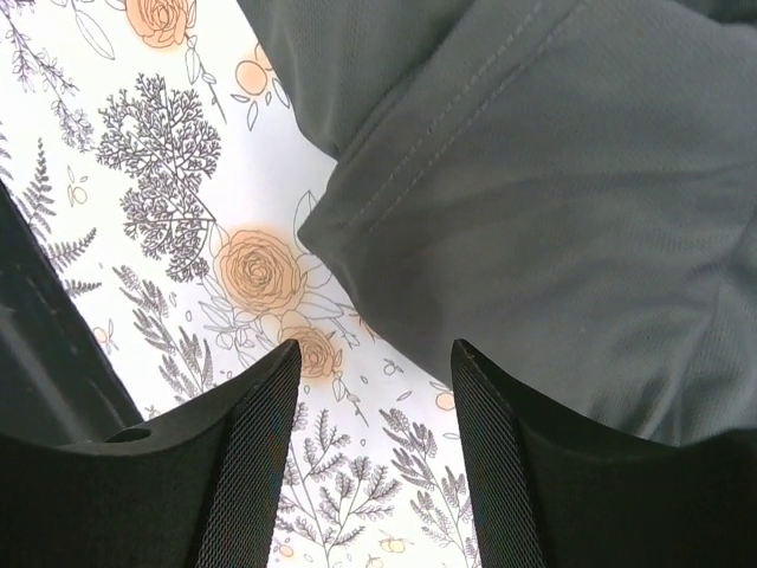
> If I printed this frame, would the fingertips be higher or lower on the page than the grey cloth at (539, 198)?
lower
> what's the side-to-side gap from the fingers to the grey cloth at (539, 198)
right 5.0 cm
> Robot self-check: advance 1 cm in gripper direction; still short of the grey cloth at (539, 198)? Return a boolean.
true
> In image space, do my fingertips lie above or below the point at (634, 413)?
above
